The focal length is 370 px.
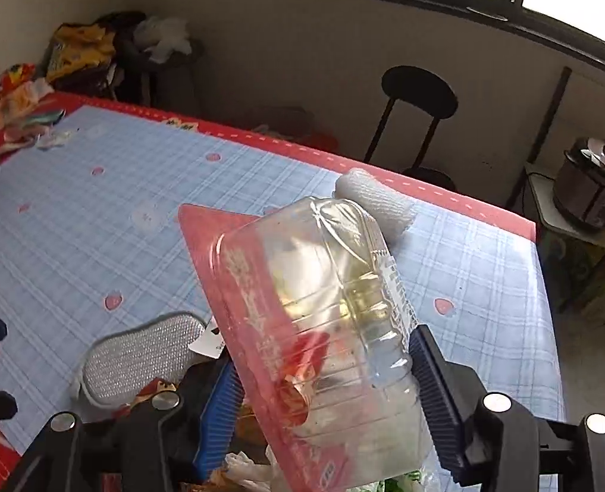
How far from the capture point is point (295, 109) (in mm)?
1416

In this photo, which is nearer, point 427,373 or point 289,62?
point 427,373

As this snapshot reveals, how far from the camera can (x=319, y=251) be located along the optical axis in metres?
0.112

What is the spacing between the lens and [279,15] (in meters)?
1.144

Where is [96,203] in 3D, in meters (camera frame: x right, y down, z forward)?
(-0.343, -0.069, 0.537)

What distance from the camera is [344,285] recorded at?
11.0 centimetres

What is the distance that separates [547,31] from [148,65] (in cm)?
146.3

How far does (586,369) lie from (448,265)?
46.01 inches

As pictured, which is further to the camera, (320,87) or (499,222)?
(320,87)

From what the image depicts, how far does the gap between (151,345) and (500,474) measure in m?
0.372

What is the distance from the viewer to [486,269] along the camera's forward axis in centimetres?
46.1

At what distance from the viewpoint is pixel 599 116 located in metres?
0.983

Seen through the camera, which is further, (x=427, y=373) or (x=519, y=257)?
(x=519, y=257)

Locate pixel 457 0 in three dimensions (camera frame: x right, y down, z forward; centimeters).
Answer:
(53.6, -87.7, 100.3)

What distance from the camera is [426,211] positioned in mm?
540

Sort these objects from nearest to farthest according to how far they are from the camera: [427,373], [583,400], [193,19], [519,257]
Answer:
[427,373] → [519,257] → [583,400] → [193,19]

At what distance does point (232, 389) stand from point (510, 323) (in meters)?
0.411

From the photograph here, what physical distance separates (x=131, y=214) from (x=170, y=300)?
18.4 centimetres

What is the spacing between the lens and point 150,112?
2.459 feet

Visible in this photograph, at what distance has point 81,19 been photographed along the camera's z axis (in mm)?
1041

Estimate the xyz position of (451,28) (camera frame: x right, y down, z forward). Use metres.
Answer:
(0.493, -0.735, 1.003)

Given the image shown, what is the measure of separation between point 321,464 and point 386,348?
0.136ft

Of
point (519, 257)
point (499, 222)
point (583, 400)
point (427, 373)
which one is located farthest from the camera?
point (583, 400)
